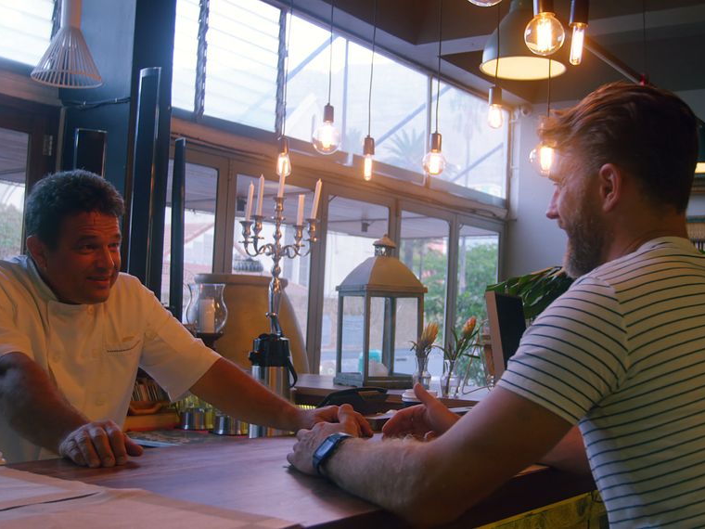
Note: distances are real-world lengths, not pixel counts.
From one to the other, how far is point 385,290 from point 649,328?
7.95 feet

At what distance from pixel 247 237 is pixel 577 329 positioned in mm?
3171

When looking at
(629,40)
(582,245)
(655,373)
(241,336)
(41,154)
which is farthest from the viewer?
(629,40)

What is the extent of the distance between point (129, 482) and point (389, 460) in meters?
0.39

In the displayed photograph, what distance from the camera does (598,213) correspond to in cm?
145

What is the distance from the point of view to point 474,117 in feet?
30.8

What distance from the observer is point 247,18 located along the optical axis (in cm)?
646

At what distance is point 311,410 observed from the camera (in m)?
2.03

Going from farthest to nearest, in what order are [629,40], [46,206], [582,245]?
[629,40] → [46,206] → [582,245]

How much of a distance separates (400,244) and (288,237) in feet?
5.56

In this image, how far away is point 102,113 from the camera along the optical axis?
17.1 ft

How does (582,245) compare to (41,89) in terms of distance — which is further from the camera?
(41,89)

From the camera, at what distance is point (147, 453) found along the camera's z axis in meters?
1.62

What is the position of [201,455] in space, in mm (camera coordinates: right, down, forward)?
(-280, 354, 1624)

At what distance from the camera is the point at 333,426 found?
161 cm

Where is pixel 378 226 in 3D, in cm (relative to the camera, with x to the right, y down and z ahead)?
(25, -35, 811)

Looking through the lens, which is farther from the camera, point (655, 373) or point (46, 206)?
point (46, 206)

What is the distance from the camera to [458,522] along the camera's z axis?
1393 mm

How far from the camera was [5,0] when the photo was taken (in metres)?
5.08

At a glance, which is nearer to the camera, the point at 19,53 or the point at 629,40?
the point at 19,53

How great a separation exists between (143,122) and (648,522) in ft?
10.4

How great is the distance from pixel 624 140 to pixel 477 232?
821cm

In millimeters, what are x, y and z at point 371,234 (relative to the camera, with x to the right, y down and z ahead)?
(178, -280, 8048)
